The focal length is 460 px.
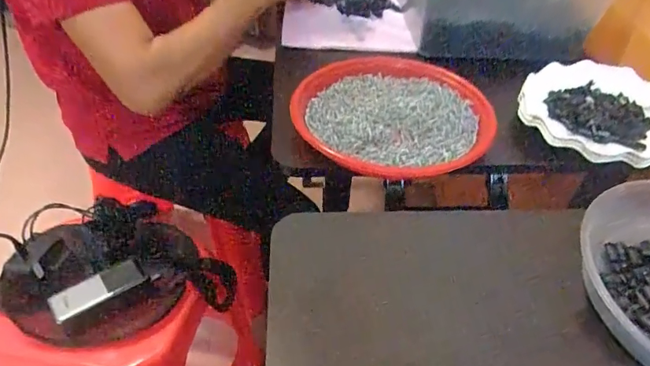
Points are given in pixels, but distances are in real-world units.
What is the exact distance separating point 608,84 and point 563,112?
3.74 inches

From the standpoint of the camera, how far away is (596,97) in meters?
0.59

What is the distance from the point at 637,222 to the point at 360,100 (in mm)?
336

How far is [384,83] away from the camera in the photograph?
2.103 ft

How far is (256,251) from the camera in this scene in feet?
2.41

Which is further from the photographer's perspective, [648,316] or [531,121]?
[531,121]

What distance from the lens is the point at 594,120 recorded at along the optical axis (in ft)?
1.81

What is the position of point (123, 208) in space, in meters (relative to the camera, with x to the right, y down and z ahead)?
(-0.324, 0.042, 0.734)

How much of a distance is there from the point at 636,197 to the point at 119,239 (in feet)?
2.27

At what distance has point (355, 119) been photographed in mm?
560

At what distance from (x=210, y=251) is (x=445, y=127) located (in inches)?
16.70

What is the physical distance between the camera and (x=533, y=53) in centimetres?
78.9

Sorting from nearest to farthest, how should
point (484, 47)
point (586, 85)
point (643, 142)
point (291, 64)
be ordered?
point (643, 142) → point (586, 85) → point (291, 64) → point (484, 47)

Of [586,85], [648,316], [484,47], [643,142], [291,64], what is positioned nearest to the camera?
[648,316]

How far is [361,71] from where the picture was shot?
664 millimetres

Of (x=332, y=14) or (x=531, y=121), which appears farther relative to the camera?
(x=332, y=14)

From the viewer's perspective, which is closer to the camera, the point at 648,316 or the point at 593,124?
the point at 648,316

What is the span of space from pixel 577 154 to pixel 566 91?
0.372 ft

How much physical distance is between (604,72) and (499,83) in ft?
0.70

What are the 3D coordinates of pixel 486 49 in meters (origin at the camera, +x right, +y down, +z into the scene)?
(0.275, -0.227, 0.786)

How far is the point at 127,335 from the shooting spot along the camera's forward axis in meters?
0.66

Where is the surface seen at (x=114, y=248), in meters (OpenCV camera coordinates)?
(-0.331, 0.103, 0.714)

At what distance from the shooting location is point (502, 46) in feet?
2.58
